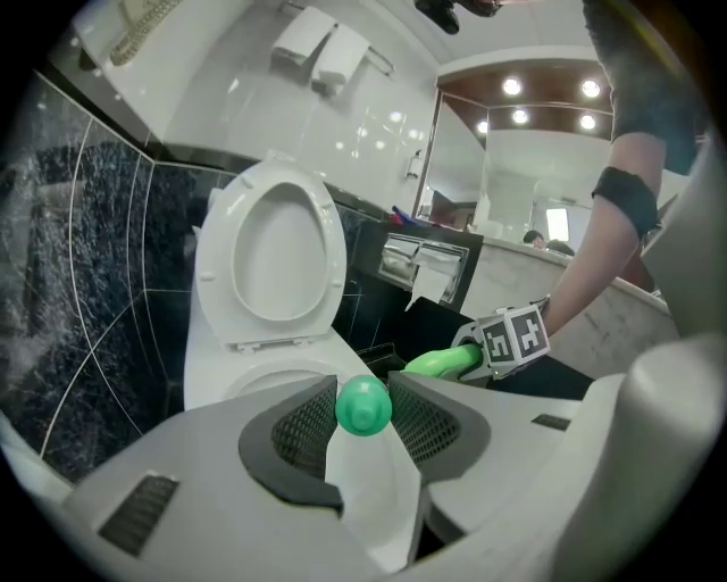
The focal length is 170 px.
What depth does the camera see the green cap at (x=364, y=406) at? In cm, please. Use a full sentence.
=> The camera sees the green cap at (x=364, y=406) at a depth of 9.0 cm.
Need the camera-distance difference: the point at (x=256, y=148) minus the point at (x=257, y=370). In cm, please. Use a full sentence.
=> The point at (x=256, y=148) is more remote from the camera than the point at (x=257, y=370) by 9.9 cm.
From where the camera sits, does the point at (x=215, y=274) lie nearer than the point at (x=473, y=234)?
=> yes
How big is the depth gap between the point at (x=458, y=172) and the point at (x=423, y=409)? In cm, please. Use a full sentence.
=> Depth-wise, the point at (x=458, y=172) exceeds the point at (x=423, y=409) by 88.5 cm.
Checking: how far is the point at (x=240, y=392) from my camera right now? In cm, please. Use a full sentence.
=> From where the picture was taken, the point at (x=240, y=392) is about 27.6 cm away.
